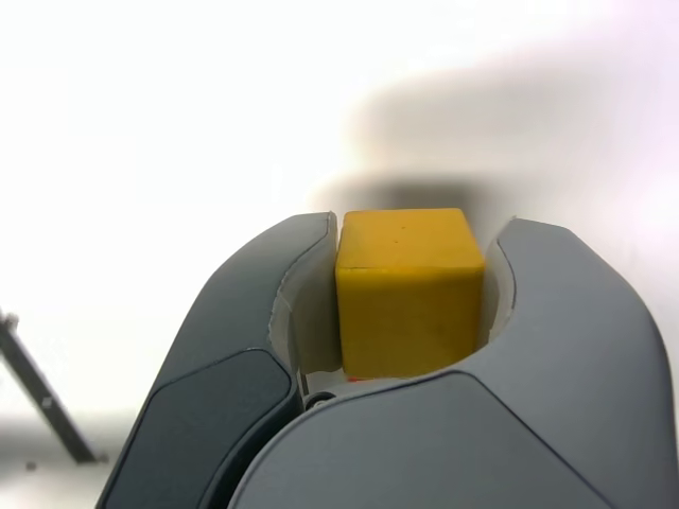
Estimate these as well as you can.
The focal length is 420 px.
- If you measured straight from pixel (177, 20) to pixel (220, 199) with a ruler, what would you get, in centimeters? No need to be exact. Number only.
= 9
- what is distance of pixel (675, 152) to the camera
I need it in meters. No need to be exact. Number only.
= 0.21
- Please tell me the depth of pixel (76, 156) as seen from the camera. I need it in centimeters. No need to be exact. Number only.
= 22
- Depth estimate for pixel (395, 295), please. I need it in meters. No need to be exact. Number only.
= 0.11
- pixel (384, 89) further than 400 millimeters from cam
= No
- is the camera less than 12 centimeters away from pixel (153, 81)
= No
